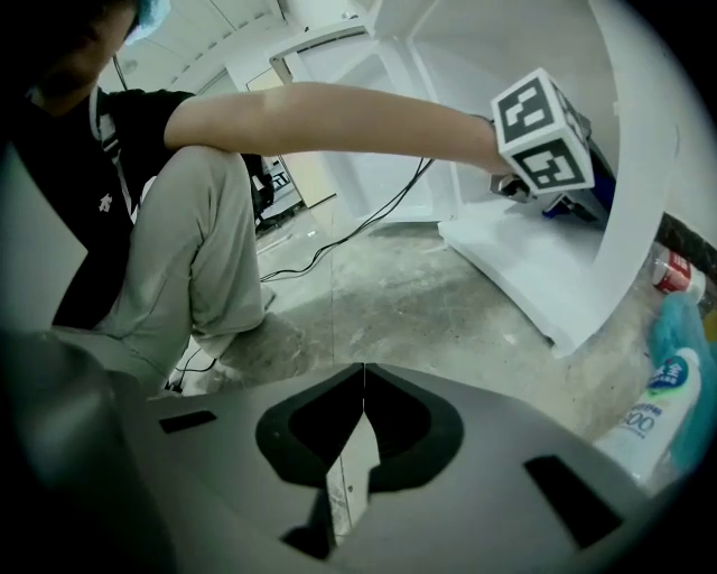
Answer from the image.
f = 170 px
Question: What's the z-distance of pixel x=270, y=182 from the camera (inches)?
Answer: about 64.9 in

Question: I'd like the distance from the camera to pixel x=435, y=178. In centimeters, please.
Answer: about 26.1 cm

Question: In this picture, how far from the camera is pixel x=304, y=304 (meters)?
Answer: about 0.391 m

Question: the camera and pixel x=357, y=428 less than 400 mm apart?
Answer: yep

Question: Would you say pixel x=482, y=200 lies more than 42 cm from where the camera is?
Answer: nope

